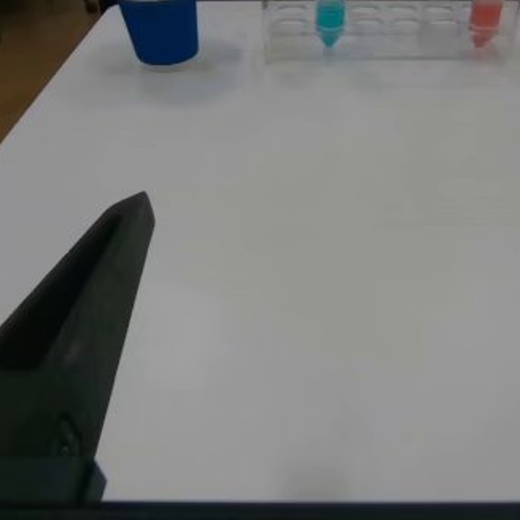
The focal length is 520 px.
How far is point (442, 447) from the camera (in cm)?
22.7
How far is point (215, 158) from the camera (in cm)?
38.2
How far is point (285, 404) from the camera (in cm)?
24.2
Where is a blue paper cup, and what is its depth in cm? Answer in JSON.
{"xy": [158, 21], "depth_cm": 44.6}
